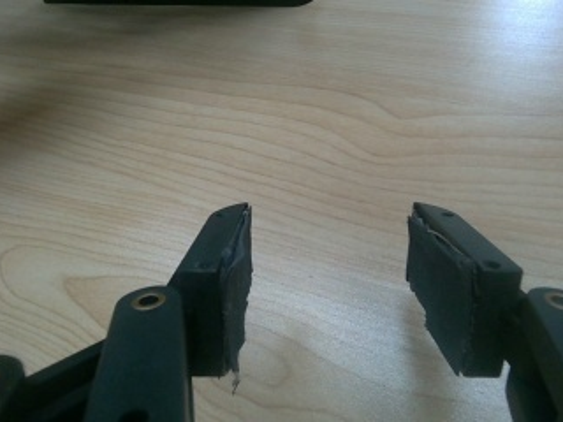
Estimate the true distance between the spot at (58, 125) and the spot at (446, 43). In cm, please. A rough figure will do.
22

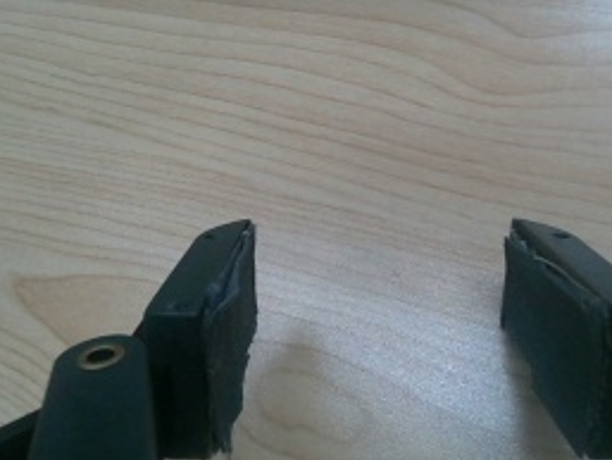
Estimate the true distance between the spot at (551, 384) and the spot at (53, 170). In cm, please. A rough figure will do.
15

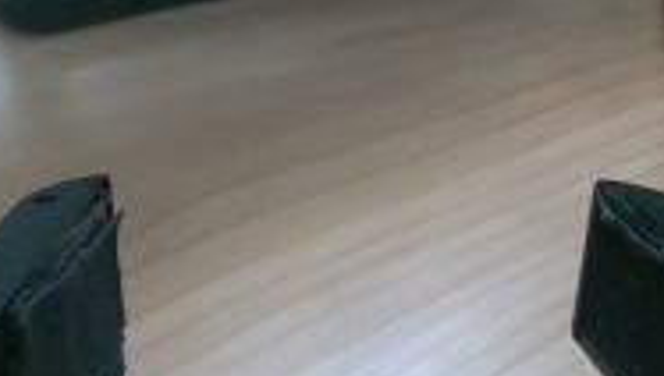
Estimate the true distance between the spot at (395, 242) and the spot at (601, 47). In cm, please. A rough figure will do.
13

